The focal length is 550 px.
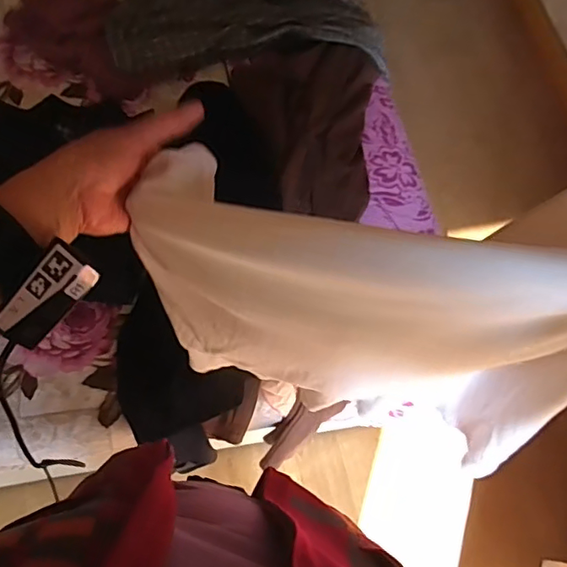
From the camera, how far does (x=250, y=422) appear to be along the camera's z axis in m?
0.885

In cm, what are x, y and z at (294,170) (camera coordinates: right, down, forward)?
(1.1, -19.4, 101.6)

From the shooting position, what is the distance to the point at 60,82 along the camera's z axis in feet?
3.566

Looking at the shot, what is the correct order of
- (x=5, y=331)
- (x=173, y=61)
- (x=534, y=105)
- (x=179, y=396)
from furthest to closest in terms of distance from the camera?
(x=534, y=105)
(x=173, y=61)
(x=179, y=396)
(x=5, y=331)

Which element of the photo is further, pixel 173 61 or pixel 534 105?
pixel 534 105

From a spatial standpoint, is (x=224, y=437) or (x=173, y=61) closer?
(x=224, y=437)

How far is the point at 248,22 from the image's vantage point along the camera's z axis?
1.113 meters

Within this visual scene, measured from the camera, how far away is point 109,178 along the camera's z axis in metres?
0.362

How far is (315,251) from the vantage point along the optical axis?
387 mm

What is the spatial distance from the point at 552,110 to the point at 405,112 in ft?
1.401

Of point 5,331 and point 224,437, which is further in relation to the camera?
point 224,437

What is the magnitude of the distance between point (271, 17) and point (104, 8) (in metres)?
0.351

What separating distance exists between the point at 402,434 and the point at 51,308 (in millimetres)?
1225

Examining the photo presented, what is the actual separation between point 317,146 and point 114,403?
58.6 cm

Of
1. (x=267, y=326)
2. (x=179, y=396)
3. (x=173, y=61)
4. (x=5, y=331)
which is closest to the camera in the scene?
(x=5, y=331)

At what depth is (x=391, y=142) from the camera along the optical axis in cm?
112.4

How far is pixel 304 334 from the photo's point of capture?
44.3 centimetres

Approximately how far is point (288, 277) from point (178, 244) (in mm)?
86

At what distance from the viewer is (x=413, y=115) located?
205.5 centimetres

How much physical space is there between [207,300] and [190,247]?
0.051 m

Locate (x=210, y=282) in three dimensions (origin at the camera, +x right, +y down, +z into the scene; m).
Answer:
(-0.059, 0.000, 0.423)

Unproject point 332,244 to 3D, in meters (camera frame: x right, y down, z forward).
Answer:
(0.029, -0.024, 0.382)

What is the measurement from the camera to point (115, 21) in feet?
3.600
